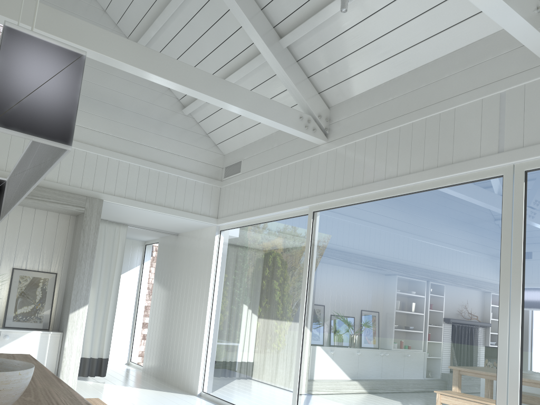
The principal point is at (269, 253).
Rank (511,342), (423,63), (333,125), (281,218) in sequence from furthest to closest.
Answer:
(281,218) > (333,125) > (423,63) > (511,342)

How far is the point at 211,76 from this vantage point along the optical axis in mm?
4174

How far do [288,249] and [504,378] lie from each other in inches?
109

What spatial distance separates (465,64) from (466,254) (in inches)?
60.3

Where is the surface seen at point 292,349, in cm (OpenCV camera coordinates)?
(25, 104, 501)

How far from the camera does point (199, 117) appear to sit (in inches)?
257

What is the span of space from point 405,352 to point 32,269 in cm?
443

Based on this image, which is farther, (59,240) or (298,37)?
(59,240)

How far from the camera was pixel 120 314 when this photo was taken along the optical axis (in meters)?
8.95

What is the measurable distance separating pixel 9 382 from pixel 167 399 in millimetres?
4790

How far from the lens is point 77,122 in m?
5.70

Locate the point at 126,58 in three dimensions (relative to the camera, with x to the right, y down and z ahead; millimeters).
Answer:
(-1149, -1567, 3731)

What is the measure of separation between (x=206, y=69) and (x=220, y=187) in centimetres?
170

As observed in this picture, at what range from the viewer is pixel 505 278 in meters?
3.18

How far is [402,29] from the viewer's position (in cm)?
391

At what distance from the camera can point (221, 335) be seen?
6.28m

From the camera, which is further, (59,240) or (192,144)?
(192,144)

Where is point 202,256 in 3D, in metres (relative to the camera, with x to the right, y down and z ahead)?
(-1.02, 0.05, 6.98)

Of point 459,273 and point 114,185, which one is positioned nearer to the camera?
point 459,273

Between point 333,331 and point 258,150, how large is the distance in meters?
2.76

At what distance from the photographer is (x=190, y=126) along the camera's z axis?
6576 mm

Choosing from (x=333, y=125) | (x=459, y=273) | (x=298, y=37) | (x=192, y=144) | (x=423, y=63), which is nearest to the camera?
(x=459, y=273)

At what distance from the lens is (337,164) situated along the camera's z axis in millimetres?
4774
